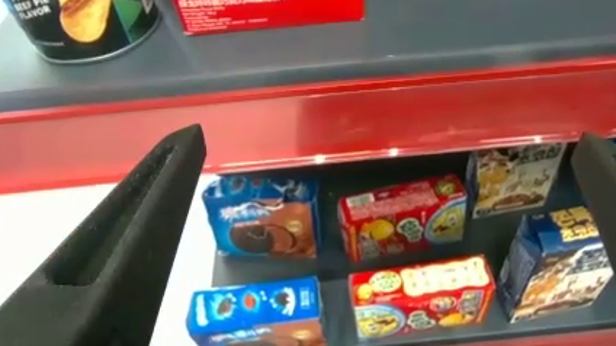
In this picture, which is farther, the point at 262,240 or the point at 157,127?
the point at 262,240

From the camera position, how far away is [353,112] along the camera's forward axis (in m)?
0.220

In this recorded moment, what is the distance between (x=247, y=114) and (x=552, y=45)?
145 millimetres

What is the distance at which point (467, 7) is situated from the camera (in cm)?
24.3

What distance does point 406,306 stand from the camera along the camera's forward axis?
1.517 ft

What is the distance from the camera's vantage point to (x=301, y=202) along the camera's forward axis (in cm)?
53.5

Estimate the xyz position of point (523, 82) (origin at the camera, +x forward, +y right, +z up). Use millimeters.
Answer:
(210, 100, 42)

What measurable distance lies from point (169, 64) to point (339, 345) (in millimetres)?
366

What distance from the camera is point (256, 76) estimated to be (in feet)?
0.742

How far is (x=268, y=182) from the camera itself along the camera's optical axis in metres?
0.546

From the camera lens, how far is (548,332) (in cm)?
48.7

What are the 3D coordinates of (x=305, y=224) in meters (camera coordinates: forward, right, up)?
(0.553, -0.001, -0.060)

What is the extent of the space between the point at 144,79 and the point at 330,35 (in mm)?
92

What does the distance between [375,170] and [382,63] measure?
380mm

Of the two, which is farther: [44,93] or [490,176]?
[490,176]

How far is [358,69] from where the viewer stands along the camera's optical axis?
223 mm

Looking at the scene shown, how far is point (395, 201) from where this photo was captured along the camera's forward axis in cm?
53.0

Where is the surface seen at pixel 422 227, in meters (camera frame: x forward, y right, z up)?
(0.544, 0.134, -0.064)

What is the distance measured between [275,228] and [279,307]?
0.119 meters

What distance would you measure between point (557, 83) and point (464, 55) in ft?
0.148

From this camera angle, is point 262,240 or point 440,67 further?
point 262,240
